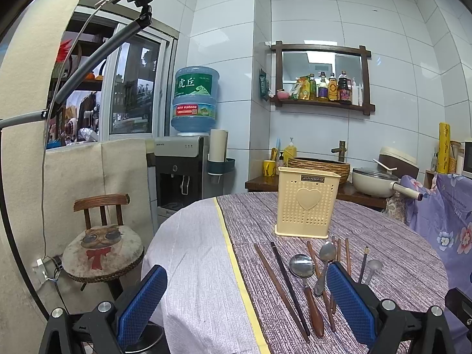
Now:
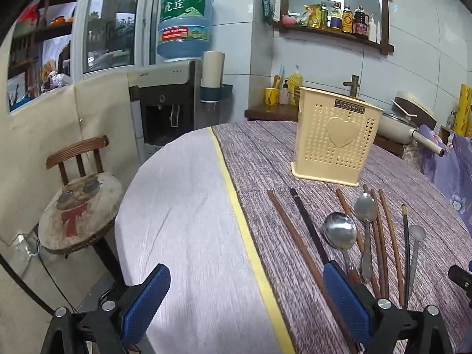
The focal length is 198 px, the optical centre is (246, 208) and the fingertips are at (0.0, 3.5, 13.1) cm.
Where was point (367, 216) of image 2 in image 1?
[327, 257]
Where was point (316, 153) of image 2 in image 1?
[290, 216]
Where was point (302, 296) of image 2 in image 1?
[269, 301]
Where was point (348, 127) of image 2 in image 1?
[312, 194]
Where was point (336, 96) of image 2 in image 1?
[301, 173]
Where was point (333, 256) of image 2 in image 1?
[295, 281]
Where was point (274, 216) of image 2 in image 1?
[256, 259]
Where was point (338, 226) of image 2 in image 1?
[299, 262]
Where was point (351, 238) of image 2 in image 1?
[308, 270]
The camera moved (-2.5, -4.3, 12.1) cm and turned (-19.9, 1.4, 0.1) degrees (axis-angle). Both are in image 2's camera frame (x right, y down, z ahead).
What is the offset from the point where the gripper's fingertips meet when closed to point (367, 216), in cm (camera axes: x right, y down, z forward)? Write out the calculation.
Same point in image 1: (327, 257)
Lens distortion: too large to triangulate
Depth by eye: about 24.5 cm
Right of the camera: about 17.3 cm
Down from the camera: about 1.2 cm
Offset = (right, down, depth) - fingertips = (17.3, 1.2, 24.5) - (0.0, 3.5, 13.1) = (17.3, -2.3, 11.4) cm
Is that point where the fingertips would close? no
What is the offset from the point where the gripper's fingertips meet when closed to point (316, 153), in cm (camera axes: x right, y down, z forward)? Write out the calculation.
Same point in image 1: (290, 216)
Lens distortion: too large to triangulate
Depth by eye: about 30.4 cm
Right of the camera: about 11.6 cm
Down from the camera: about -9.0 cm
Offset = (right, down, depth) - fingertips = (11.6, -9.0, 30.4) - (0.0, 3.5, 13.1) = (11.6, -12.5, 17.3) cm
Is that point where the fingertips would close? no
